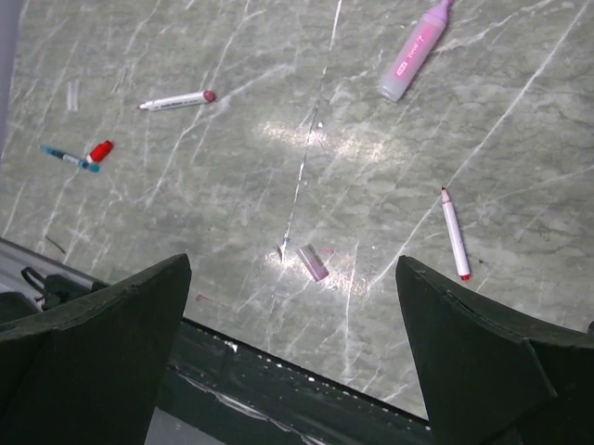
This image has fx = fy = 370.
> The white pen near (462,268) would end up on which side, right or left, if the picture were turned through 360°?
right
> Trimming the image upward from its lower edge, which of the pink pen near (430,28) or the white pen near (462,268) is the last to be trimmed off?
the pink pen
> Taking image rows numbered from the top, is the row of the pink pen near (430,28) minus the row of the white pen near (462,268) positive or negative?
negative
